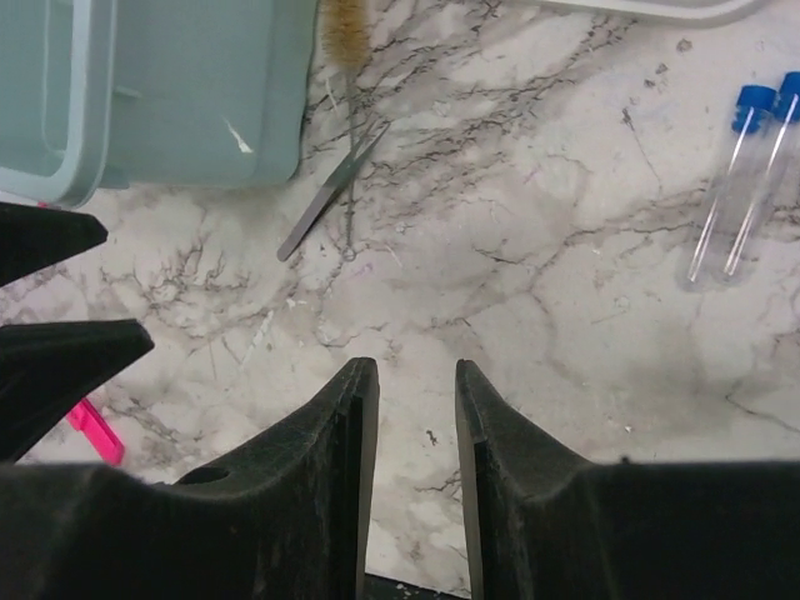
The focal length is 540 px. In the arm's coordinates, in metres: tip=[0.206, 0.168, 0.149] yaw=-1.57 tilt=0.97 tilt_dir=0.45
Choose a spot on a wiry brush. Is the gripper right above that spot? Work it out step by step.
Wiry brush: pixel (348, 46)
Going straight down, the gripper lands at: (577, 333)
Gap right in the image ~ -0.135 m
Gap up in the image ~ 0.167 m
Image right, in the arm's axes = (cos(yaw), sin(yaw)) = (cos(-1.57), sin(-1.57)) = (0.001, -1.000)
Image up, in the arm's axes = (-sin(yaw), cos(yaw)) = (1.000, 0.001)
Move = gap right * image right + gap up * image up = -0.135 * (0.001, -1.000) + 0.167 * (1.000, 0.001) = (0.167, 0.135) m
New position = tip + move = (0.206, 0.168) + (0.167, 0.135) = (0.373, 0.303) m
Length of the move = sqrt(0.167**2 + 0.135**2) = 0.215 m
Lined up (within 0.02 m)? 0.215 >= 0.02, so no
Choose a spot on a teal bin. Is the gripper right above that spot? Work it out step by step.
Teal bin: pixel (86, 118)
Going straight down, the gripper lands at: (577, 333)
Gap right in the image ~ -0.145 m
Gap up in the image ~ 0.091 m
Image right, in the arm's axes = (cos(yaw), sin(yaw)) = (cos(-1.57), sin(-1.57)) = (0.001, -1.000)
Image up, in the arm's axes = (-sin(yaw), cos(yaw)) = (1.000, 0.001)
Move = gap right * image right + gap up * image up = -0.145 * (0.001, -1.000) + 0.091 * (1.000, 0.001) = (0.091, 0.145) m
New position = tip + move = (0.206, 0.168) + (0.091, 0.145) = (0.297, 0.313) m
Length of the move = sqrt(0.091**2 + 0.145**2) = 0.171 m
Lined up (within 0.02 m)? 0.171 >= 0.02, so no
